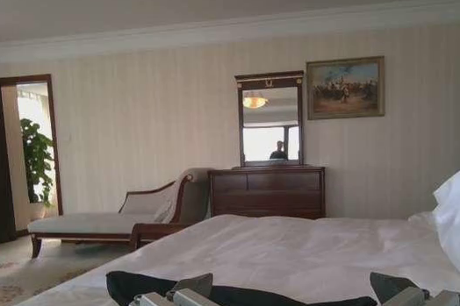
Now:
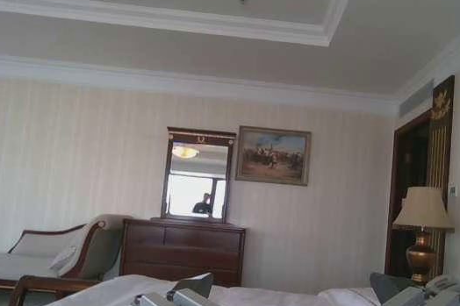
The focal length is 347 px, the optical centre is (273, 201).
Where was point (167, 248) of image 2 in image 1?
[251, 194]
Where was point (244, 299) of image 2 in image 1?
[333, 225]
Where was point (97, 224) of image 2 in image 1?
[186, 178]
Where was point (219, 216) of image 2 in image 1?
[295, 158]
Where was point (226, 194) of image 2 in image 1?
[301, 136]
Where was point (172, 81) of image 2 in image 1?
[233, 28]
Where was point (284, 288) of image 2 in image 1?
[369, 223]
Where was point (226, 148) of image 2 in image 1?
[294, 90]
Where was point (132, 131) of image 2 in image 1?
[203, 86]
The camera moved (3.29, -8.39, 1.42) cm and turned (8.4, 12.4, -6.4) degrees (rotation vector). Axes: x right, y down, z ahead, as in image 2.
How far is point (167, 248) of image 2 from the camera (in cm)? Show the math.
Match in image 1: (251, 194)
Lens distortion: small
Without the rotation = (251, 194) rotated by (-8.4, -12.4, 6.4) degrees = (171, 239)
Shift in y = 239 - 248 = -9 px, too small to triangulate
Depth ≈ 326.8 cm
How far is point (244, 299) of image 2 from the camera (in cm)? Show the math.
Match in image 1: (333, 225)
Lens distortion: small
Without the rotation = (333, 225) rotated by (-8.4, -12.4, 6.4) degrees = (252, 279)
Shift in y = 279 - 299 = -20 px
Pixels from centre = 279 - 201 = 78 px
Depth = (focal length · move down - pixels from centre · move ahead) / shift = (347 · (-8.39) - 78 · 1.42) / (-20) = (-2911.33 - 110.76) / (-20) = -3022.09 / (-20) = 151.1 cm
